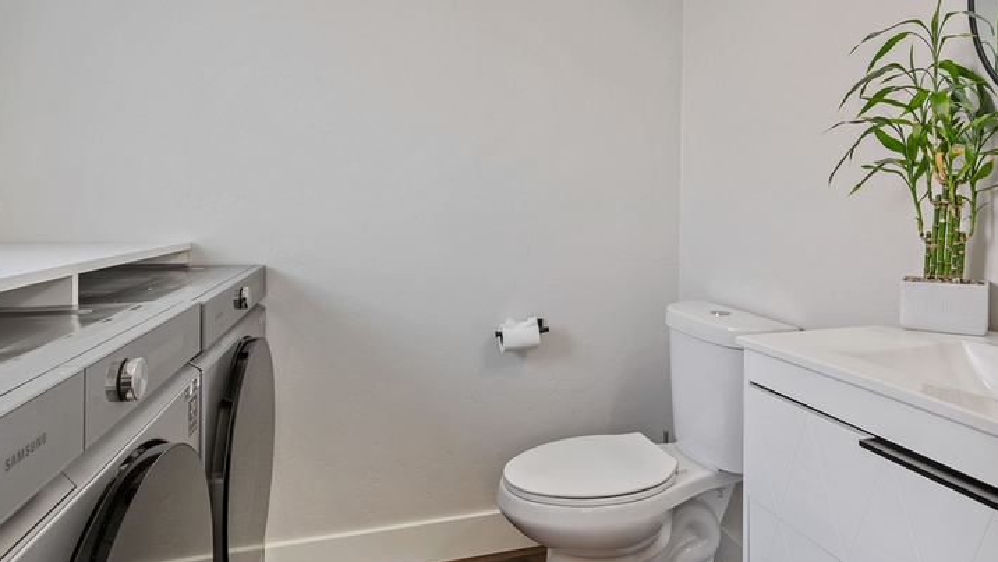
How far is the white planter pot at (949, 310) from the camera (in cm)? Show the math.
Opposite edges: (900, 304), (989, 309)
Real size ~ 16.6 cm
Size in pixels = sqrt((989 - 900)**2 + (309 - 304)**2) = 89 px
Focal length ~ 620 px
Depth = focal length * real size / size in pixels = 620 * 16.6 / 89 = 115.6 cm
